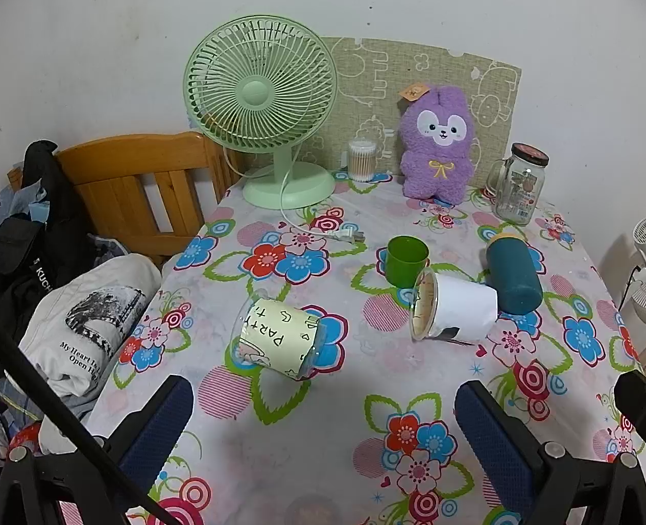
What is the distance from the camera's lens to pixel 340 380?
0.30 m

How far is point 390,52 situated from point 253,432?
2.075ft

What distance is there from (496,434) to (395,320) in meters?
0.28

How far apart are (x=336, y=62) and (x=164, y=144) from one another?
41.4cm

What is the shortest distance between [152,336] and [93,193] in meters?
0.67

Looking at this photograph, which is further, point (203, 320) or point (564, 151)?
point (564, 151)

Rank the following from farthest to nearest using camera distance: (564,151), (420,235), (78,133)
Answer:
1. (78,133)
2. (564,151)
3. (420,235)

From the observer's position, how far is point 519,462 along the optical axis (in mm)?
58

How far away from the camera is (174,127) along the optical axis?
0.61 m

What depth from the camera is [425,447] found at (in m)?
0.24

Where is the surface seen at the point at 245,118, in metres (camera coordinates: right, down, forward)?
(-0.107, -0.203, 0.398)

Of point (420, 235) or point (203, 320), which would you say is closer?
point (203, 320)

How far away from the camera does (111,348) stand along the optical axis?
437 mm

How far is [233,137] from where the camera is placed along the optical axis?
0.43 m

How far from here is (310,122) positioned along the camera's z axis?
0.43 metres

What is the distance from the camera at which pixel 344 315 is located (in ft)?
1.18

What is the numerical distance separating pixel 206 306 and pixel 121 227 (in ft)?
2.13

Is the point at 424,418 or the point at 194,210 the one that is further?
the point at 194,210

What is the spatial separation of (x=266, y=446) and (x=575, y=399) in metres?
0.35

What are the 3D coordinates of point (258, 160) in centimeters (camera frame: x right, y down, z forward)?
(-14.4, -23.0, 67.0)

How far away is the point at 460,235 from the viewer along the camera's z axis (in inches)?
18.91

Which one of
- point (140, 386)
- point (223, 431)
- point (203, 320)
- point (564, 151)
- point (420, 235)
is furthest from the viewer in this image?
point (564, 151)

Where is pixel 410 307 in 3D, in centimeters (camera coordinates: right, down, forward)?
(10.5, 5.3, 36.5)
